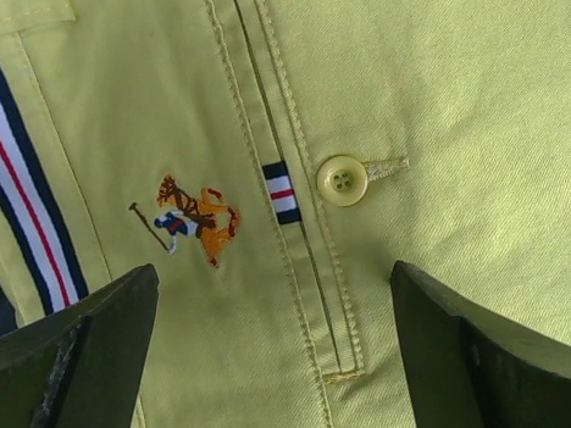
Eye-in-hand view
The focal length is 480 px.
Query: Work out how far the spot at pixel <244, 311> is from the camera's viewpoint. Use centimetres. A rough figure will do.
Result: 16 cm
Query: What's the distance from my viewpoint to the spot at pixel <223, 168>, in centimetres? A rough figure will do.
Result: 15 cm
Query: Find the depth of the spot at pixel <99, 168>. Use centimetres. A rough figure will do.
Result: 16 cm
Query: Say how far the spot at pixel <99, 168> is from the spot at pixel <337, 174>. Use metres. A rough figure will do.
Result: 0.08 m
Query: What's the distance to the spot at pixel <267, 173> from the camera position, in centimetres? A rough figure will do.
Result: 15 cm
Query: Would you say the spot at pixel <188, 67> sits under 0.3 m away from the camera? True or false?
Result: True
